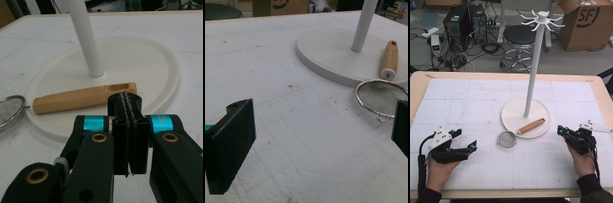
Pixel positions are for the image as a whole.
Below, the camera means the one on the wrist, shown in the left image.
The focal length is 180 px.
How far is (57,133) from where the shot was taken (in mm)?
187

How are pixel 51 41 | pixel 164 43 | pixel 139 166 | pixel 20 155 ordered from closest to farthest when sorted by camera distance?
1. pixel 139 166
2. pixel 20 155
3. pixel 164 43
4. pixel 51 41

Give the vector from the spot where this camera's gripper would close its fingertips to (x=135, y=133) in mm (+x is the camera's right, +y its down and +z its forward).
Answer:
(3, 4, -38)

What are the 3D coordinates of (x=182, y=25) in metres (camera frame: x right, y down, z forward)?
(0.139, -0.129, 0.310)

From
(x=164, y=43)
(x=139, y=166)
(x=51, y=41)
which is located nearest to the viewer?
(x=139, y=166)

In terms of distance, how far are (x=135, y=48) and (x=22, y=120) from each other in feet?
0.608

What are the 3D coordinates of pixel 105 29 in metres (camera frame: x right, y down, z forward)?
(0.008, -0.150, 0.382)

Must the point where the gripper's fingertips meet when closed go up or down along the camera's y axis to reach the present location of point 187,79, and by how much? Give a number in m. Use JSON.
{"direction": "up", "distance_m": 0.034}

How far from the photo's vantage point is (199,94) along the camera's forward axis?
0.194 m

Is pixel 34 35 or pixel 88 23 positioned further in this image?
pixel 34 35

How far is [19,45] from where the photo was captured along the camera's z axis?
1.441 ft

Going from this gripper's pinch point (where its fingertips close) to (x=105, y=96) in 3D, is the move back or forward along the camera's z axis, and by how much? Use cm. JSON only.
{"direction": "forward", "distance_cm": 7.6}

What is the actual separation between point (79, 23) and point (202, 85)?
0.151 m

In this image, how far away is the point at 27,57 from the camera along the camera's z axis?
37.5 cm

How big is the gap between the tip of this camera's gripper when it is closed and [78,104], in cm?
9.2

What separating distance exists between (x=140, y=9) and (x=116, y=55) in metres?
1.486

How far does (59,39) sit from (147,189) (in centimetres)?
35.6

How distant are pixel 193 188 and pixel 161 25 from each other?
0.336m

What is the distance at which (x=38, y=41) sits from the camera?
0.422 metres

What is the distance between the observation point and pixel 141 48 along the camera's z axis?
0.265 m

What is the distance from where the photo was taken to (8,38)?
0.498m

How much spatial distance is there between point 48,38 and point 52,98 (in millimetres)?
267

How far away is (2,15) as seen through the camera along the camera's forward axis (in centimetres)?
187.3

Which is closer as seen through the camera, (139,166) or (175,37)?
(139,166)

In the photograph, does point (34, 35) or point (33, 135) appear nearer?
point (33, 135)

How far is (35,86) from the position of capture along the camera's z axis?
0.860 ft

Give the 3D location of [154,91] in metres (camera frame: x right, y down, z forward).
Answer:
(0.056, -0.010, 0.195)
